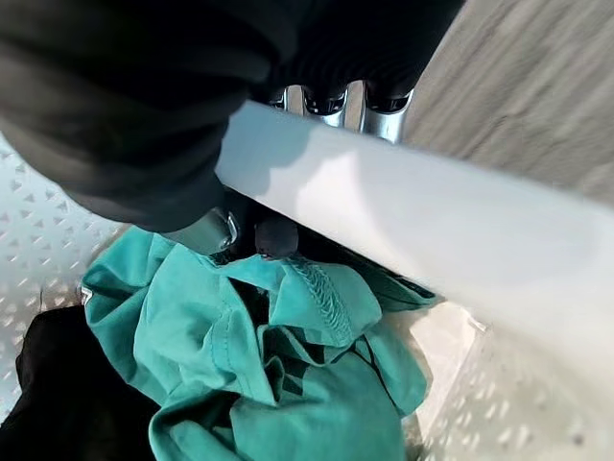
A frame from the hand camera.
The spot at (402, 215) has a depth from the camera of 6 centimeters.
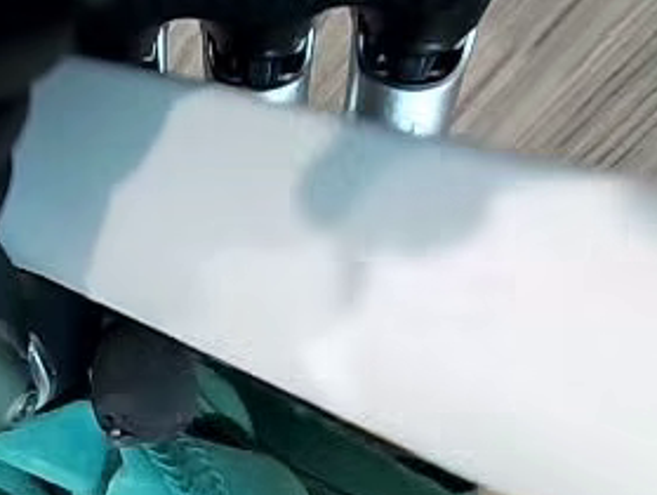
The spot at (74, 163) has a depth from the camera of 7 centimeters.
